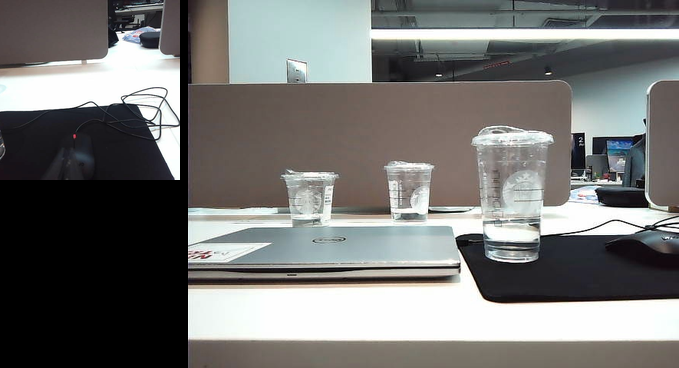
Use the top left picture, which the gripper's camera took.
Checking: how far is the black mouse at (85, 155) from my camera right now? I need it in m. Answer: It's 0.259 m away.
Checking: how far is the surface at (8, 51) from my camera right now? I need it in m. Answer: It's 0.708 m away.
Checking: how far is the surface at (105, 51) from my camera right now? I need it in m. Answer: It's 0.700 m away.
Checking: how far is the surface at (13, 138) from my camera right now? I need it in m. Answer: It's 0.338 m away.
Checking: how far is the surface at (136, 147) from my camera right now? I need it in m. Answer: It's 0.302 m away.
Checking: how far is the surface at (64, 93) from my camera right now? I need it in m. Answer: It's 0.507 m away.
